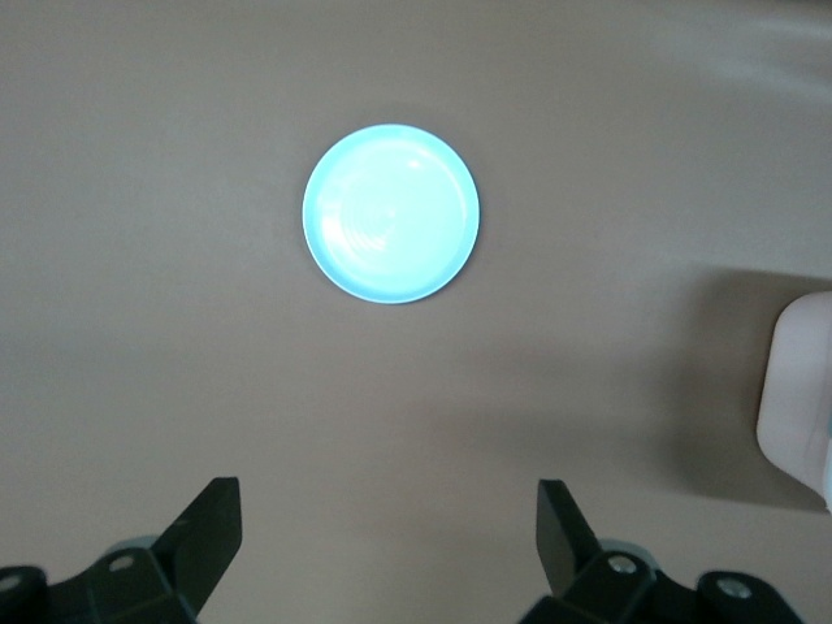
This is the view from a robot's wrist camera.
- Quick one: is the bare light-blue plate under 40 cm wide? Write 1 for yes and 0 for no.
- 1
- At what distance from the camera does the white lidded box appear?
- 47.8 cm
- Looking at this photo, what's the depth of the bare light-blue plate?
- 54.1 cm
